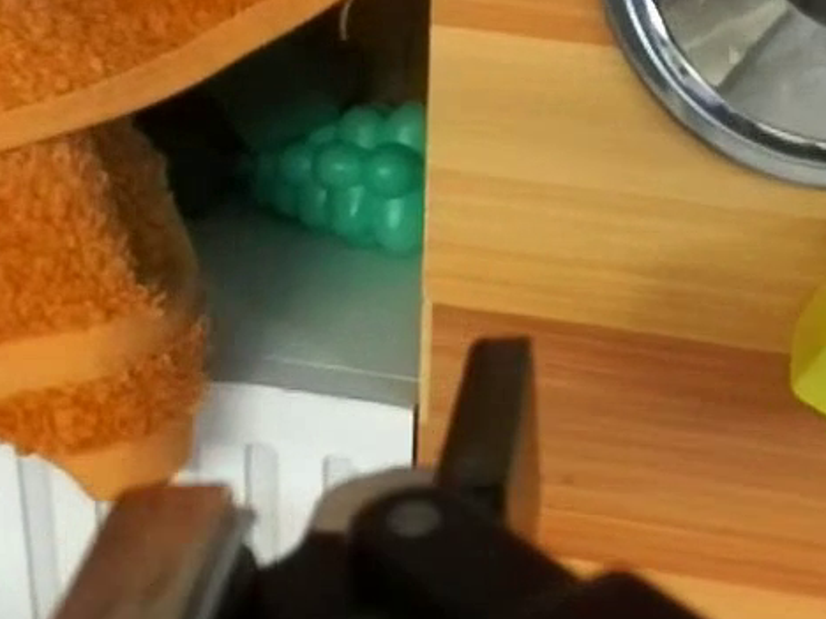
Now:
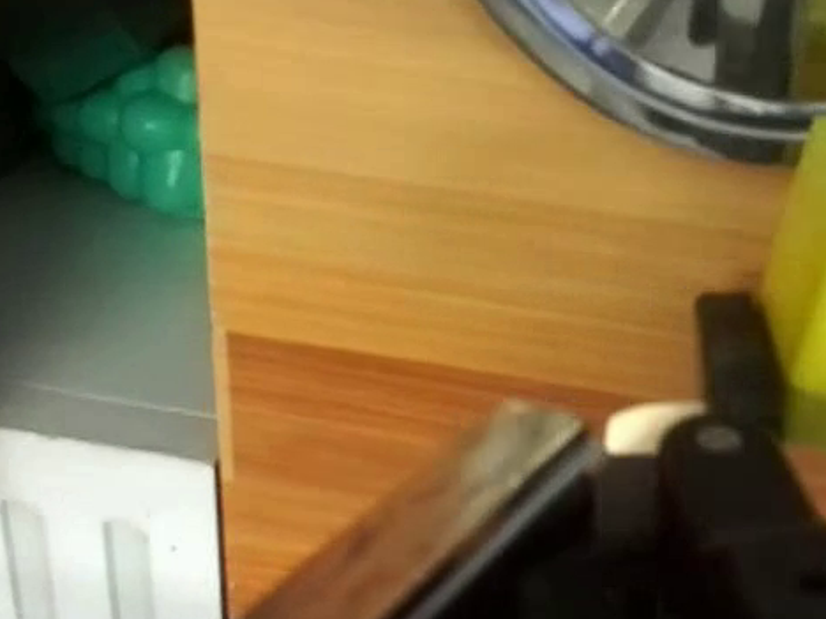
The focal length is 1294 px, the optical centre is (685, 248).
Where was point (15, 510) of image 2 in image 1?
[255, 451]
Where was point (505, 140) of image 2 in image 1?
[646, 154]
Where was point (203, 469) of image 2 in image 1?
[405, 414]
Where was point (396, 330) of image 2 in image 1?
[559, 299]
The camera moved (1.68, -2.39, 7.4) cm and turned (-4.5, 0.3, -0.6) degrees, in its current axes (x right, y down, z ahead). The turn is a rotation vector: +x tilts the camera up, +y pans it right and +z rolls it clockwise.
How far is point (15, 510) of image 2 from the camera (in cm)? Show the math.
Match in image 1: (255, 451)
Lens distortion: small
Corrected for the turn = (255, 451) rotated by (4.5, -0.3, 0.6) degrees = (250, 344)
Parallax in x = 250 − 15 = 235 px
Pixels from centre = 250 − 685 = -435 px
Depth = (focal length × move right − pixels from centre × move ahead) / parallax = (1294 × 1.68 − (-435) × 7.4) / 235 = (2173.92 − (-3219)) / 235 = 5392.92 / 235 = 22.9 cm
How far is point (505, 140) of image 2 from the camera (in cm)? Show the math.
Match in image 1: (646, 154)
Lens distortion: small
Corrected for the turn = (646, 154) rotated by (4.5, -0.3, 0.6) degrees = (640, 51)
Parallax in x = 640 − 505 = 135 px
Pixels from centre = 640 − 685 = -45 px
Depth = (focal length × move right − pixels from centre × move ahead) / parallax = (1294 × 1.68 − (-45) × 7.4) / 135 = (2173.92 − (-333)) / 135 = 2506.92 / 135 = 18.6 cm
